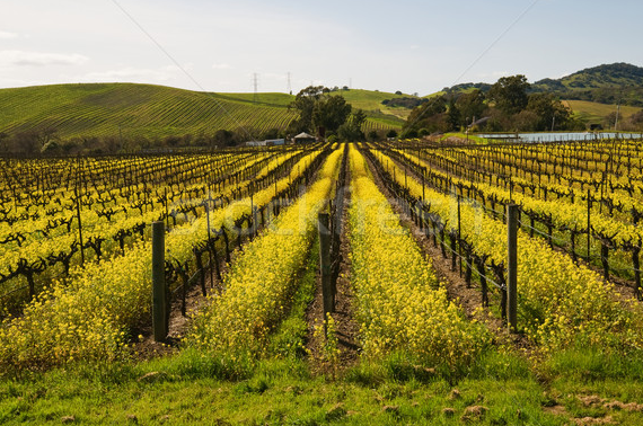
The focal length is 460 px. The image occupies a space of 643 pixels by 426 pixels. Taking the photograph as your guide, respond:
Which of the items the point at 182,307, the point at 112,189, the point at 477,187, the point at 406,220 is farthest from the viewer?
the point at 112,189

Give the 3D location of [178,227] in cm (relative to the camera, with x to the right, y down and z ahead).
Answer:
(-566, 56, 1834)

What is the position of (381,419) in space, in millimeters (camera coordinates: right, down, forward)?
(652, 2233, 4977)

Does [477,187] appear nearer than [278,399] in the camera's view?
No

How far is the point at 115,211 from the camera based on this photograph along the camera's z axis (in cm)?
2221

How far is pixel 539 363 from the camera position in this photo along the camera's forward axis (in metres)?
6.16

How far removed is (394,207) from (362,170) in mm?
18745

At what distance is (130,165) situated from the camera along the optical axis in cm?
5350

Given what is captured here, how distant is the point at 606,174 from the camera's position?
1164 inches

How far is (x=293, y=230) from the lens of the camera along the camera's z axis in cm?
1431

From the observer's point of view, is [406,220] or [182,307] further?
[406,220]

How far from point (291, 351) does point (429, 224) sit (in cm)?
1056

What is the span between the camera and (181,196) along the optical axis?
1133 inches

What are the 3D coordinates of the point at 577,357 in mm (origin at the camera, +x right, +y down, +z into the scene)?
(3281, 1860, 5902)

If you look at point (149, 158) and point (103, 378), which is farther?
point (149, 158)

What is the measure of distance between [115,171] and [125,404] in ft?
159

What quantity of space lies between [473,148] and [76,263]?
50871mm

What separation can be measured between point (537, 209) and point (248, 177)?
27185 millimetres

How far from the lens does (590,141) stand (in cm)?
5536

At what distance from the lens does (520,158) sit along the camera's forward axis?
42320 millimetres

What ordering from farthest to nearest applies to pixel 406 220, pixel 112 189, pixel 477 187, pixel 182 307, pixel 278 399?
pixel 112 189
pixel 477 187
pixel 406 220
pixel 182 307
pixel 278 399

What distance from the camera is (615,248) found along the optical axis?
10375mm

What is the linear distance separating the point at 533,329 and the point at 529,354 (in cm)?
82
